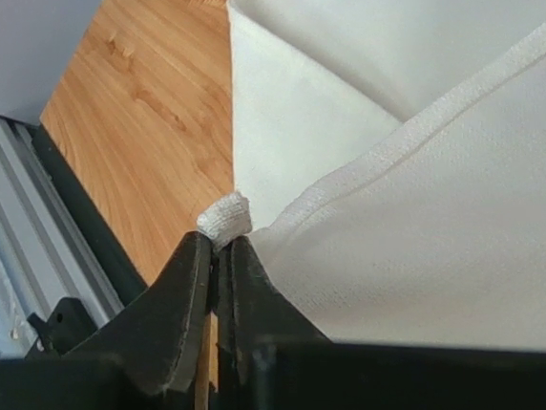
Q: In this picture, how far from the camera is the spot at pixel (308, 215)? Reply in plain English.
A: The picture puts the spot at pixel (308, 215) at a depth of 0.182 m.
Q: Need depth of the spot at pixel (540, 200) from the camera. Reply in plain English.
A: Looking through the camera, the spot at pixel (540, 200) is about 0.220 m away.
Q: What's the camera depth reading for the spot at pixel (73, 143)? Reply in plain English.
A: The distance from the camera to the spot at pixel (73, 143) is 0.432 m.
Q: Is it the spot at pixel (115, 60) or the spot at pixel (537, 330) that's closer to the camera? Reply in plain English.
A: In the depth comparison of the spot at pixel (115, 60) and the spot at pixel (537, 330), the closer one is the spot at pixel (537, 330).
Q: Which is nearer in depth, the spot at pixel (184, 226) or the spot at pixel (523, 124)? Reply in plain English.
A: Of the spot at pixel (184, 226) and the spot at pixel (523, 124), nearest the camera position is the spot at pixel (523, 124).
